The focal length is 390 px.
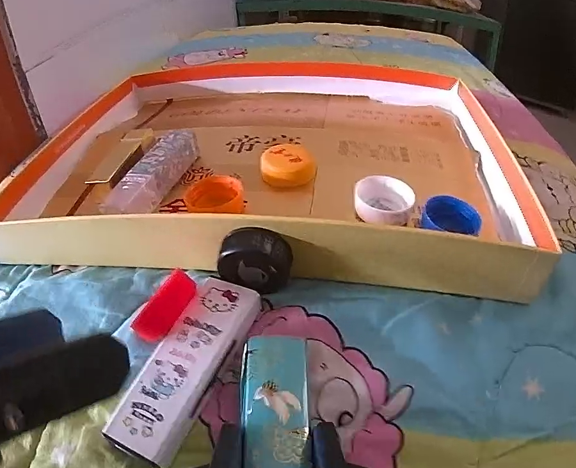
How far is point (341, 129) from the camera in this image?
0.890 ft

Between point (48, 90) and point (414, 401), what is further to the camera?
point (48, 90)

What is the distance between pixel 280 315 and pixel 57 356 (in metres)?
0.09

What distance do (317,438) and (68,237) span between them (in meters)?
0.15

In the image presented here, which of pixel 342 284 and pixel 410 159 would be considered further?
pixel 410 159

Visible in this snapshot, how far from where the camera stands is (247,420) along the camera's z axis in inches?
4.23

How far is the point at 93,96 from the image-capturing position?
17.25 inches

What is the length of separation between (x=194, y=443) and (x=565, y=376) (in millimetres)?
151

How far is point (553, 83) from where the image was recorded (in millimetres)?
1808

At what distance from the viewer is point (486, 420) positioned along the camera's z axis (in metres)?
0.12

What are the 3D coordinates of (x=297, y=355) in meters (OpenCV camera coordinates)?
(0.003, 0.041, 0.128)

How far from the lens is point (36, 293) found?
0.551 ft

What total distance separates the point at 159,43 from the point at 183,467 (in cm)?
67.8

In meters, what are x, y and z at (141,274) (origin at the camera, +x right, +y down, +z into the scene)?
(-0.068, 0.017, 0.175)

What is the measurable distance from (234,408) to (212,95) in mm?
300

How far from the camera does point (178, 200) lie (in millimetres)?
221

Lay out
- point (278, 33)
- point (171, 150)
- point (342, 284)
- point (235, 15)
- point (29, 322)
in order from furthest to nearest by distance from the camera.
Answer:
point (235, 15) → point (278, 33) → point (171, 150) → point (342, 284) → point (29, 322)

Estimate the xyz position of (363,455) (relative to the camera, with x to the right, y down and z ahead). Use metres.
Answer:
(0.025, 0.070, 0.110)

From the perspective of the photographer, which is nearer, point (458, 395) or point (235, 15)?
point (458, 395)

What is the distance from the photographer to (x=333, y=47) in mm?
507

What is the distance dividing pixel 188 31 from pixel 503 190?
2.416 ft

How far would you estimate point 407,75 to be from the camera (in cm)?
31.2

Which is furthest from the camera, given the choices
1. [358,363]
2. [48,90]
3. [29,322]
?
[48,90]
